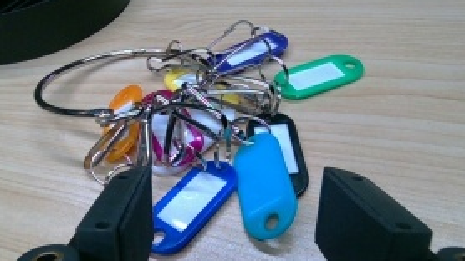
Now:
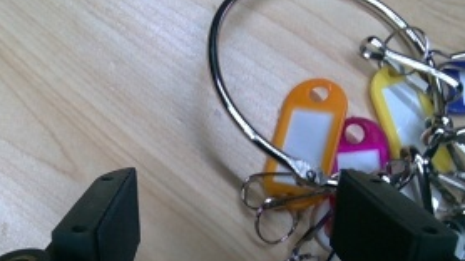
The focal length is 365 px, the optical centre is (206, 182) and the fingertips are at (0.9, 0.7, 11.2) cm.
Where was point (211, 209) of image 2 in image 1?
[64, 186]
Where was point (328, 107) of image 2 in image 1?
[130, 96]
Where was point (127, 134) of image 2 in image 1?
out of view
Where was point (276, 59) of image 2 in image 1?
[99, 96]
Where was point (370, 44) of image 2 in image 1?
[151, 60]
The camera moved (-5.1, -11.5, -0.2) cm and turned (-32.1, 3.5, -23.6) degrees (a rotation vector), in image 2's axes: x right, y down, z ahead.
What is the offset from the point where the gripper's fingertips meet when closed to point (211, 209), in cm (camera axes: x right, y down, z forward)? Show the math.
Same point in image 1: (64, 186)
Lens distortion: small
Without the rotation = (64, 186) rotated by (32.1, -3.5, 23.6) degrees = (64, -124)
Shift in y = -124 - 209 = -333 px
Pixels from centre = -124 - 182 = -306 px
Depth = (focal length * move down - pixels from centre * move ahead) / shift = (365 * (-11.5) - (-306) * (-0.2)) / (-333) = (-4197.5 - 61.2) / (-333) = -4258.7 / (-333) = 12.8 cm
Right of the camera = (x - centre x) * depth / focal length = (211 - 206) * 12.8 / 365 = 0.2 cm
Down from the camera = (y - centre y) * depth / focal length = (209 - 182) * 12.8 / 365 = 0.9 cm
From the fingertips = (right, down, depth) - fingertips = (0.2, 0.9, 12.8) - (0.9, 0.7, 11.2) = (-0.7, 0.2, 1.6) cm
Would the fingertips close on that exact spot? maybe
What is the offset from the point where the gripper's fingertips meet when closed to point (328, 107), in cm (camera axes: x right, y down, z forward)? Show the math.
Same point in image 1: (130, 96)
Lens distortion: small
Without the rotation = (130, 96) rotated by (32.1, -3.5, 23.6) degrees = (183, -231)
Shift in y = -231 - 107 = -338 px
Pixels from centre = -231 - 182 = -413 px
Depth = (focal length * move down - pixels from centre * move ahead) / shift = (365 * (-11.5) - (-413) * (-0.2)) / (-338) = (-4197.5 - 82.6) / (-338) = -4280.1 / (-338) = 12.7 cm
Right of the camera = (x - centre x) * depth / focal length = (328 - 206) * 12.7 / 365 = 4.2 cm
Down from the camera = (y - centre y) * depth / focal length = (107 - 182) * 12.7 / 365 = -2.6 cm
From the fingertips = (right, down, depth) - fingertips = (4.2, -2.6, 12.7) - (0.9, 0.7, 11.2) = (3.3, -3.3, 1.5) cm
Would the fingertips close on that exact spot? no
